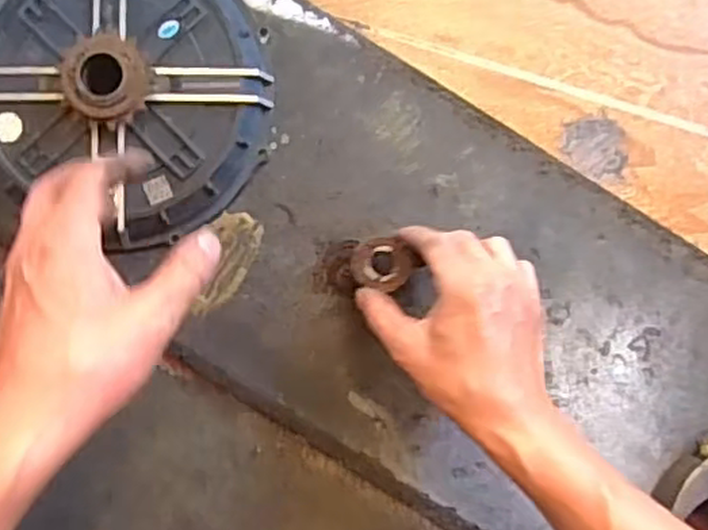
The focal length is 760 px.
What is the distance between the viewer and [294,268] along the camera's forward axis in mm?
540

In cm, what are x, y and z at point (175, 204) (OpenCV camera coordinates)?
(-12.2, -4.0, 50.5)

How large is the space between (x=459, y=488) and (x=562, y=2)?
387 mm

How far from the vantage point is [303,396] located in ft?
1.767

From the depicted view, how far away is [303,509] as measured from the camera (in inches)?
21.28

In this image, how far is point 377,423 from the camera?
1.781 ft

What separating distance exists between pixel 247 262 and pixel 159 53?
0.506 feet

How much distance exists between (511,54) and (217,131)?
259mm

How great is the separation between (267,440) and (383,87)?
0.864 feet

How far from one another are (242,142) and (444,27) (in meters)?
0.207

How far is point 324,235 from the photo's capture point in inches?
21.40

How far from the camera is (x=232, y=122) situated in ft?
1.677

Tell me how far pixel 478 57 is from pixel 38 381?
0.456 m

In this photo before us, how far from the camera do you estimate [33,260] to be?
314 millimetres

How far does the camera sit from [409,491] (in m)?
0.546

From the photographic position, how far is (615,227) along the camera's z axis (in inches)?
22.17

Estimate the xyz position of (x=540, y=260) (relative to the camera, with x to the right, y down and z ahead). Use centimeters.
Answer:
(12.8, -0.3, 55.8)

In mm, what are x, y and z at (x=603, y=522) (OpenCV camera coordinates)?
(127, 135, 414)
